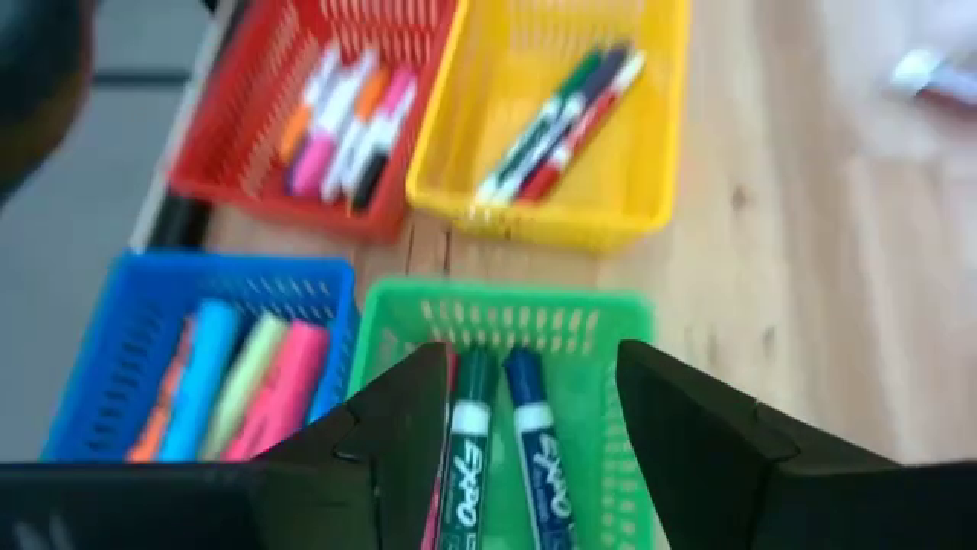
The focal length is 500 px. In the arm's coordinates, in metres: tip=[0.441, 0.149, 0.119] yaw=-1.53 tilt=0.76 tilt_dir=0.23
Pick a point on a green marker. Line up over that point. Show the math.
Green marker: pixel (466, 466)
Spot straight below the gripper: (563, 428)
Gap right in the picture ≈ -0.042 m
Gap up in the picture ≈ -0.016 m
Picture right, in the arm's axes = (cos(yaw), sin(yaw)) = (cos(-1.53), sin(-1.53)) = (0.041, -0.999)
Picture up, in the arm's axes = (-sin(yaw), cos(yaw)) = (0.999, 0.041)
Move = gap right × picture right + gap up × picture up = -0.042 × (0.041, -0.999) + (-0.016) × (0.999, 0.041) = (-0.018, 0.041) m
Target = tip + move = (0.441, 0.149) + (-0.018, 0.041) = (0.423, 0.190) m
Length of the move = √((-0.018)² + 0.041²) = 0.045 m
Lined up before the move (within 0.02 m)? 0.045 ≥ 0.02, so no
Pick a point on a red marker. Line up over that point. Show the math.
Red marker: pixel (588, 124)
Spot straight below the gripper: (563, 428)
Gap right in the picture ≈ 0.023 m
Gap up in the picture ≈ 0.160 m
Picture right, in the arm's axes = (cos(yaw), sin(yaw)) = (cos(-1.53), sin(-1.53)) = (0.041, -0.999)
Picture up, in the arm's axes = (-sin(yaw), cos(yaw)) = (0.999, 0.041)
Move = gap right × picture right + gap up × picture up = 0.023 × (0.041, -0.999) + 0.160 × (0.999, 0.041) = (0.161, -0.016) m
Target = tip + move = (0.441, 0.149) + (0.161, -0.016) = (0.602, 0.133) m
Length of the move = √(0.161² + (-0.016)²) = 0.162 m
Lined up before the move (within 0.02 m)? 0.162 ≥ 0.02, so no
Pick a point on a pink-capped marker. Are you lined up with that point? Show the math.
Pink-capped marker: pixel (333, 113)
Spot straight below the gripper: (563, 428)
Gap right in the picture ≈ -0.123 m
Gap up in the picture ≈ 0.177 m
Picture right, in the arm's axes = (cos(yaw), sin(yaw)) = (cos(-1.53), sin(-1.53)) = (0.041, -0.999)
Picture up, in the arm's axes = (-sin(yaw), cos(yaw)) = (0.999, 0.041)
Move = gap right × picture right + gap up × picture up = -0.123 × (0.041, -0.999) + 0.177 × (0.999, 0.041) = (0.172, 0.130) m
Target = tip + move = (0.441, 0.149) + (0.172, 0.130) = (0.613, 0.279) m
Length of the move = √(0.172² + 0.130²) = 0.216 m
Lined up (within 0.02 m)? 0.216 ≥ 0.02, so no
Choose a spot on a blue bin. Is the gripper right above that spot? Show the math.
Blue bin: pixel (161, 281)
Spot straight below the gripper: (563, 428)
Gap right in the picture ≈ -0.182 m
Gap up in the picture ≈ 0.063 m
Picture right, in the arm's axes = (cos(yaw), sin(yaw)) = (cos(-1.53), sin(-1.53)) = (0.041, -0.999)
Picture up, in the arm's axes = (-sin(yaw), cos(yaw)) = (0.999, 0.041)
Move = gap right × picture right + gap up × picture up = -0.182 × (0.041, -0.999) + 0.063 × (0.999, 0.041) = (0.055, 0.184) m
Target = tip + move = (0.441, 0.149) + (0.055, 0.184) = (0.496, 0.333) m
Length of the move = √(0.055² + 0.184²) = 0.192 m
Lined up (within 0.02 m)? 0.192 ≥ 0.02, so no
